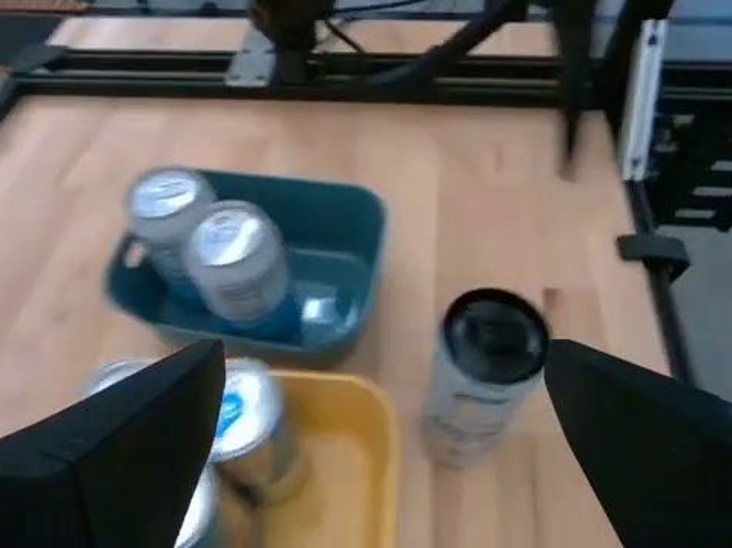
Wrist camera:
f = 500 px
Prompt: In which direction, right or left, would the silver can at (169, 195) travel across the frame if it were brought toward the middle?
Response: right

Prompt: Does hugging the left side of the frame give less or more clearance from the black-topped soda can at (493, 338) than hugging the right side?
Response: more

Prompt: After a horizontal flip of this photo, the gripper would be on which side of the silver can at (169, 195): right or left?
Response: left

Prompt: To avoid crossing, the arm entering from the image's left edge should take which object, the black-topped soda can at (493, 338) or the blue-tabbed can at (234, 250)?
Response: the blue-tabbed can

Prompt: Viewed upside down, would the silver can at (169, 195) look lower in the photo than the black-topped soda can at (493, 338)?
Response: yes

